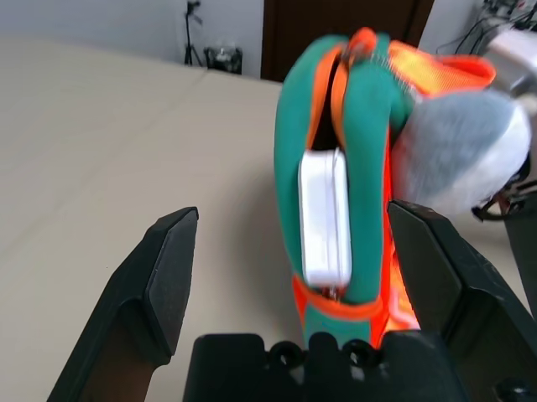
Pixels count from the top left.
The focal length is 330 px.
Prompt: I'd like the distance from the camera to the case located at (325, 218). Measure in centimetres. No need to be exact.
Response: Approximately 20 cm.

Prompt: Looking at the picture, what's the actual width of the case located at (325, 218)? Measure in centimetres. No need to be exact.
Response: Approximately 3 cm.

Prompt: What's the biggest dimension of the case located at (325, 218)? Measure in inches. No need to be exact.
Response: Approximately 3 in.

